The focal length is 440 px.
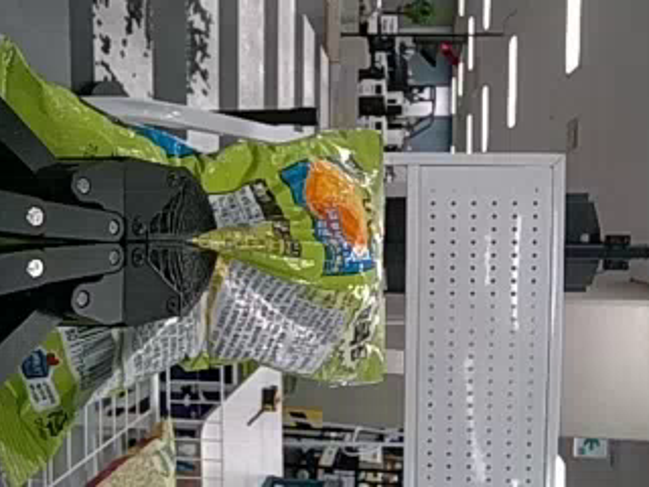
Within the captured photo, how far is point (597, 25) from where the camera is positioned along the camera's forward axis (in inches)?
126.29

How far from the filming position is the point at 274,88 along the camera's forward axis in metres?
4.07

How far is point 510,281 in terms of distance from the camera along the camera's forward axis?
0.53 metres

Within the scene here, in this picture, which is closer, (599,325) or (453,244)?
(453,244)

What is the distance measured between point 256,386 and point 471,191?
3.440 ft

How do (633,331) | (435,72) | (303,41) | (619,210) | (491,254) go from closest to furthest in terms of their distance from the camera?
(491,254), (633,331), (619,210), (303,41), (435,72)

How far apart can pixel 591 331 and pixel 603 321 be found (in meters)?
0.08

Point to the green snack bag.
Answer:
(289, 315)

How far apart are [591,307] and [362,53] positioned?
21.985ft

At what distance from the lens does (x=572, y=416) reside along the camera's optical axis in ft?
6.81

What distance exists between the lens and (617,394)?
6.635ft

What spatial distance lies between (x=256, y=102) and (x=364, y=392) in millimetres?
2452

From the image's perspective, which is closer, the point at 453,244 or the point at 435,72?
the point at 453,244

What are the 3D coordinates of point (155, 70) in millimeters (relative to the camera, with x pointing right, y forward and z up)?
(-831, 2236, 858)

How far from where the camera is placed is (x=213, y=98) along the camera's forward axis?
113.80 inches

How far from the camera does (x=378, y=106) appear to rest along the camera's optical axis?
8.29 m

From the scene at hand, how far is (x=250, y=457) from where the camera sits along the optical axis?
4.329ft

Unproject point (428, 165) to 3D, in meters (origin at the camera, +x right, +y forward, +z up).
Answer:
(0.121, 0.498, 0.090)
